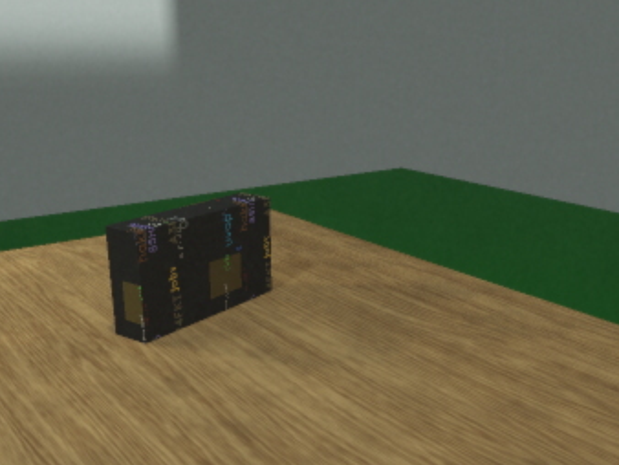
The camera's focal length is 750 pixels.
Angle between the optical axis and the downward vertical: 75 deg
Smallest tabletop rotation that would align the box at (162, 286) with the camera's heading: 37 deg
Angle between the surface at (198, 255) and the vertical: 0 deg
